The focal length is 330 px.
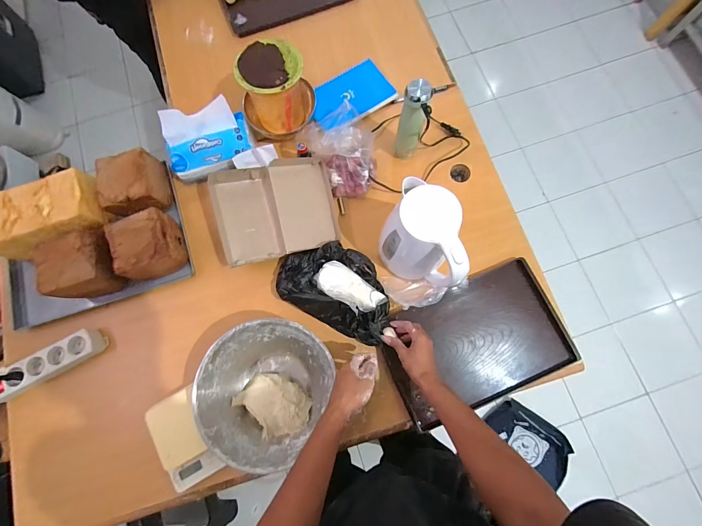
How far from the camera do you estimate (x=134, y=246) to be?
0.649m

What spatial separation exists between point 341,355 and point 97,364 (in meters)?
0.516

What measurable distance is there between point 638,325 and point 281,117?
155.6cm

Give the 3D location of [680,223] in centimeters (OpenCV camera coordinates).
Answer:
(138.0, -16.4, 136.4)

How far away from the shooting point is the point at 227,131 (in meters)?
0.707

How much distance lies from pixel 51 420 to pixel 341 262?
2.201 ft

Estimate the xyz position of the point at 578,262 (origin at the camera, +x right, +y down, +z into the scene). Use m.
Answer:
(0.972, -0.001, 1.390)

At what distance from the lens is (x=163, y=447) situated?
63.7 cm

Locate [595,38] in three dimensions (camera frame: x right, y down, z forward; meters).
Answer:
(1.200, -1.100, 1.598)

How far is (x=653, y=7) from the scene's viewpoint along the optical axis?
1.485 metres

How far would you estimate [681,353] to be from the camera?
130.0 cm

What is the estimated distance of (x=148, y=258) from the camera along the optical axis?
64.7cm

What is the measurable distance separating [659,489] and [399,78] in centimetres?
174.6

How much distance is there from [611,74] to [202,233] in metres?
1.982

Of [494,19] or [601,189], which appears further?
[494,19]

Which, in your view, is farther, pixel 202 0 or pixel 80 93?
pixel 80 93

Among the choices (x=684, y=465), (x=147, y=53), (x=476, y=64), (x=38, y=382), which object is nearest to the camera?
(x=38, y=382)

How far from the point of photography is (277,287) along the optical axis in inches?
27.52

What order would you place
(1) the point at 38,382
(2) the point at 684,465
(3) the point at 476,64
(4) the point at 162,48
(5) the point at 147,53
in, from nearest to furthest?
(1) the point at 38,382 < (4) the point at 162,48 < (5) the point at 147,53 < (2) the point at 684,465 < (3) the point at 476,64

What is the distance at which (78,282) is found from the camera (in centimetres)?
62.9

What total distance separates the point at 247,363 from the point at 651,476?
63.36 inches

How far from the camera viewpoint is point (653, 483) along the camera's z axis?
125.1cm
